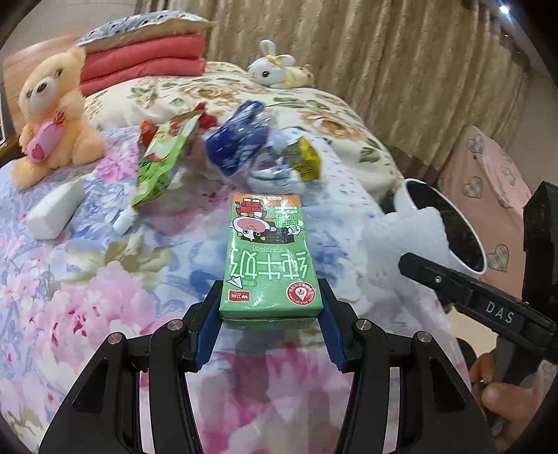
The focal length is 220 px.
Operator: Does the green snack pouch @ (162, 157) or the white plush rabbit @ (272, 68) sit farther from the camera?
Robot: That's the white plush rabbit.
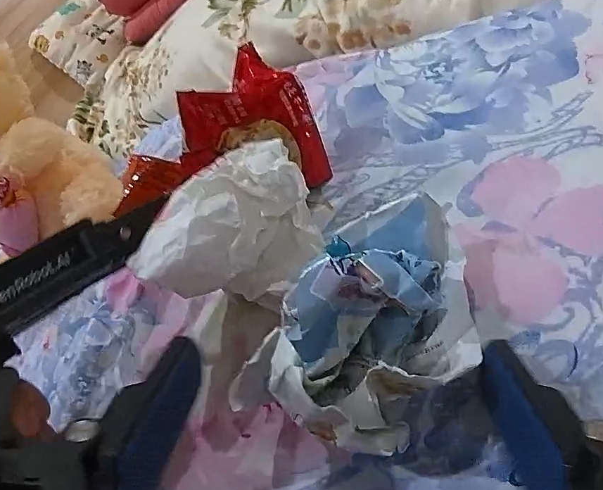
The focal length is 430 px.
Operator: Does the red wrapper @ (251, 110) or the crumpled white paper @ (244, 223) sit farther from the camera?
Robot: That's the red wrapper.
